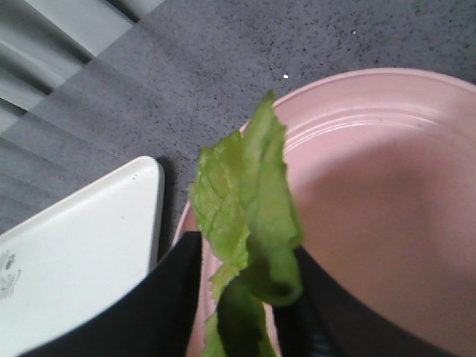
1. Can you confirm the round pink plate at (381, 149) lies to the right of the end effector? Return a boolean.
true
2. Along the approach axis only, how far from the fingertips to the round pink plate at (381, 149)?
7.8 cm
